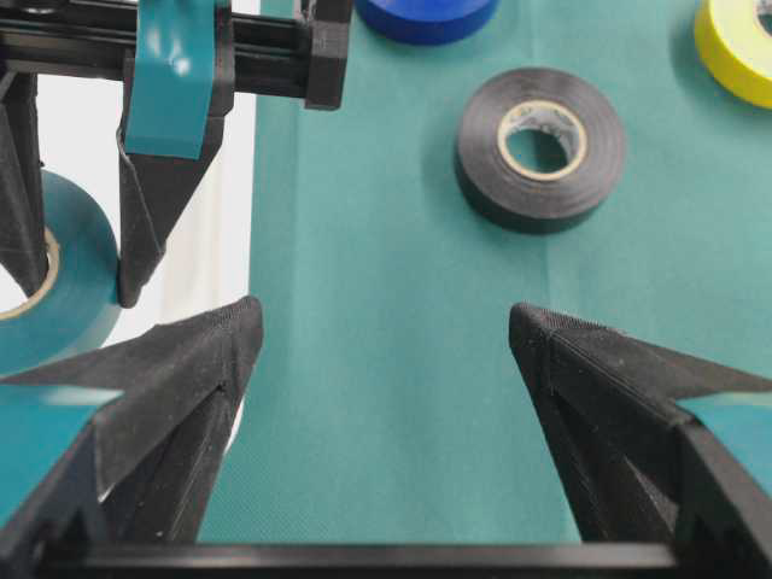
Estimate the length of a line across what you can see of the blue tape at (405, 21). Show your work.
True size ~ 5.5 cm
Edge pixels: (366, 22), (486, 22)
Apparent size = 486 - 366 = 120 px
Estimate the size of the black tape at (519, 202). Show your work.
True size ~ 6.9 cm
Edge pixels: (458, 134), (622, 167)
Apparent size = sqrt((622 - 458)**2 + (167 - 134)**2) = 167 px
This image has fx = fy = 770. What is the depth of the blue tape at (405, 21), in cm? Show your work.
Depth = focal length * true size / apparent size = 770 * 5.5 / 120 = 35.3 cm
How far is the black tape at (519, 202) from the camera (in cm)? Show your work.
Depth = focal length * true size / apparent size = 770 * 6.9 / 167 = 31.8 cm
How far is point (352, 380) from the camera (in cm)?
30.0
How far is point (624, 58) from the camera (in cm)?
35.5
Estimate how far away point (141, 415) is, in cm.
10.1
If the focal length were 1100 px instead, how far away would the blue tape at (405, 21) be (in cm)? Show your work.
Depth = focal length * true size / apparent size = 1100 * 5.5 / 120 = 50.4 cm
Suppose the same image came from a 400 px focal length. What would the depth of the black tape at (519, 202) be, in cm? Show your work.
Depth = focal length * true size / apparent size = 400 * 6.9 / 167 = 16.5 cm
